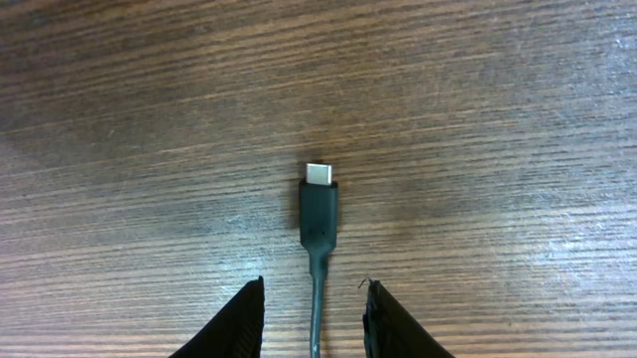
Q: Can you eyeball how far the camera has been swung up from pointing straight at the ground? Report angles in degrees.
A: 22°
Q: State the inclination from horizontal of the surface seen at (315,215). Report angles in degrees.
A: 5°
